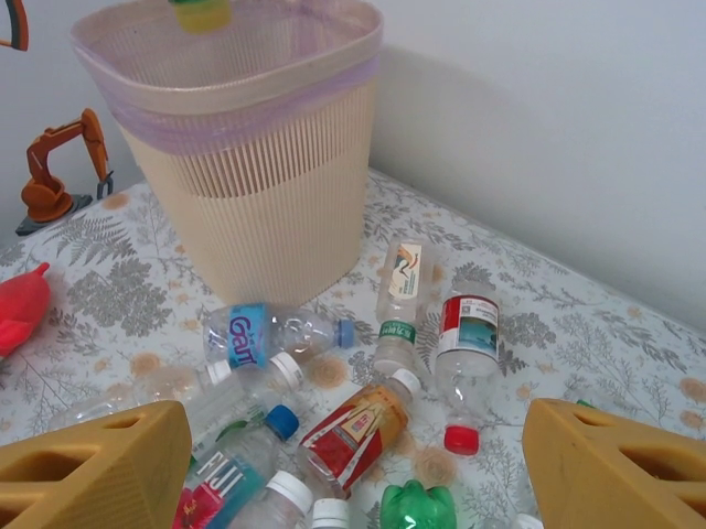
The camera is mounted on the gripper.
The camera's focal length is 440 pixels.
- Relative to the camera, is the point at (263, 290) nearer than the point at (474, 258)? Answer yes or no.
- yes
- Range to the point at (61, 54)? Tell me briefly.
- It's roughly 627 millimeters from the lens.
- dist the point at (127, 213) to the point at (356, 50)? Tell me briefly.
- Somewhere around 489 millimeters.
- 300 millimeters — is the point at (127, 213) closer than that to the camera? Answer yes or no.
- no
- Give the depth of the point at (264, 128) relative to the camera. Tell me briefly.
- Estimated at 341 millimeters.
